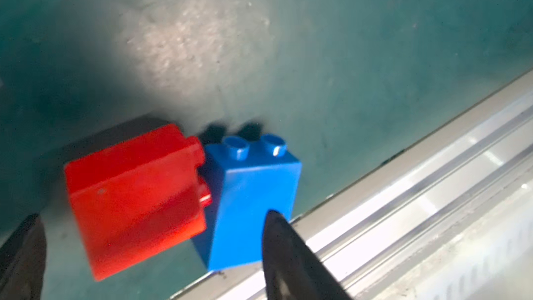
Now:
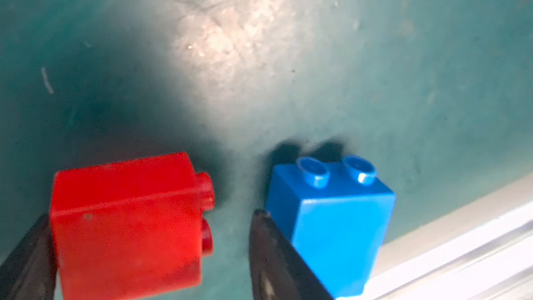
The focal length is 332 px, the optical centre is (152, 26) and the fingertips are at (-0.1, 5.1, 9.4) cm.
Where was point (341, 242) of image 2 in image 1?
[259, 204]
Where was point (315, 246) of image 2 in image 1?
[239, 209]
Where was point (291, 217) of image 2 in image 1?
[219, 187]
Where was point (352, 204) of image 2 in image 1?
[267, 172]
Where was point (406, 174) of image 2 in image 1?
[316, 149]
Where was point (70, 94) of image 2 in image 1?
[18, 86]
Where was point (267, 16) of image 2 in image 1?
[194, 14]
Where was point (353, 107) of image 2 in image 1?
[269, 92]
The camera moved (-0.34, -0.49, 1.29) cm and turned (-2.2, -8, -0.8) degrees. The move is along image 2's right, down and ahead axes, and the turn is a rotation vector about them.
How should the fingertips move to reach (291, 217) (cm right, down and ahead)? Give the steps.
Match in image 1: (219, 187)
Lens distortion: small
With the camera's turn undone = (219, 187) rotated by (2.2, 8, 0.8) degrees = (265, 179)
Disparity in y = 179 - 217 = -38 px
Pixels from centre = 179 - 26 = 153 px
Depth = (focal length * move down - pixels from centre * move ahead) / disparity = (332 * (-0.49) - 153 * 1.29) / (-38) = (-162.68 - 197.37) / (-38) = -360.05 / (-38) = 9.5 cm
Right of the camera: about 4.0 cm
Down from the camera: about 5.1 cm
From the fingertips = (right, down, depth) - fingertips = (4.0, 5.1, 9.5) - (-0.1, 5.1, 9.4) = (4.1, 0.0, 0.1) cm
Is that point where the fingertips would close? maybe
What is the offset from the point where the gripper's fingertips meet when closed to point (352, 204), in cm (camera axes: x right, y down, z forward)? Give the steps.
Match in image 1: (267, 172)
Lens distortion: small
With the camera's turn undone = (267, 172) rotated by (2.2, 8, 0.8) degrees = (317, 167)
Disparity in y = 167 - 204 = -37 px
Pixels from centre = 167 - 26 = 141 px
Depth = (focal length * move down - pixels from centre * move ahead) / disparity = (332 * (-0.49) - 141 * 1.29) / (-37) = (-162.68 - 181.89) / (-37) = -344.57 / (-37) = 9.3 cm
Right of the camera: about 5.7 cm
Down from the camera: about 4.6 cm
From the fingertips = (right, down, depth) - fingertips = (5.7, 4.6, 9.3) - (-0.1, 5.1, 9.4) = (5.8, -0.5, -0.1) cm
Is that point where the fingertips would close? no
